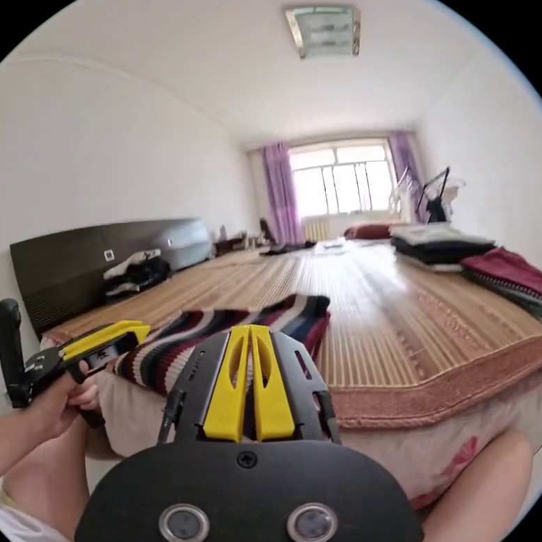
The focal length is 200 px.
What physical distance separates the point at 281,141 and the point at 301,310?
240.33 inches

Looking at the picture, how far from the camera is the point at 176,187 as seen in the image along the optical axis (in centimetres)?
272.4

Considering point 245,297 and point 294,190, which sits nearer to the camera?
point 245,297

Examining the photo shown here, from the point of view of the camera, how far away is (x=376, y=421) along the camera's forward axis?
0.203 meters

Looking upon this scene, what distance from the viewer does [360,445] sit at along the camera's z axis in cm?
18.4

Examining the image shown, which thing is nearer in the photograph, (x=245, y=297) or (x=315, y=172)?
(x=245, y=297)

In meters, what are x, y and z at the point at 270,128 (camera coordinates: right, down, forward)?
(0.081, -3.706, 4.464)

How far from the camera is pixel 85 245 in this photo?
4.283 ft

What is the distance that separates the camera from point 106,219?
1611mm

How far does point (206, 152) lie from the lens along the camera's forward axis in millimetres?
3564

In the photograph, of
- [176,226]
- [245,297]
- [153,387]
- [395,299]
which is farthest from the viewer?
[176,226]

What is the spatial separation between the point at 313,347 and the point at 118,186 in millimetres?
2560

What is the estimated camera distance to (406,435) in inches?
6.76

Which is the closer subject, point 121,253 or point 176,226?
point 121,253

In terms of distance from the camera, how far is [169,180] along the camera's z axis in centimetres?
258.0

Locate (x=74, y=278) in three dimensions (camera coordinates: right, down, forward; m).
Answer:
(-1.672, -0.012, 1.164)

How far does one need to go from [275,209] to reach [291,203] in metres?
0.479

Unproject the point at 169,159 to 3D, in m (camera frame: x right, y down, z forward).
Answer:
(-1.497, -1.789, 2.574)

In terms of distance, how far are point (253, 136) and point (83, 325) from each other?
5663 mm

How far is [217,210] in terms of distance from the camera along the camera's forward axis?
3.790 m

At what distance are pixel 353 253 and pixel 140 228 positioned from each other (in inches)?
87.51

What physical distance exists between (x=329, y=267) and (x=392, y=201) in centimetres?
458.8

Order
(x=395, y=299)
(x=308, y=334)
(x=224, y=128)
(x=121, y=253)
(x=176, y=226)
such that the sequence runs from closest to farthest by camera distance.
(x=308, y=334) → (x=395, y=299) → (x=121, y=253) → (x=176, y=226) → (x=224, y=128)
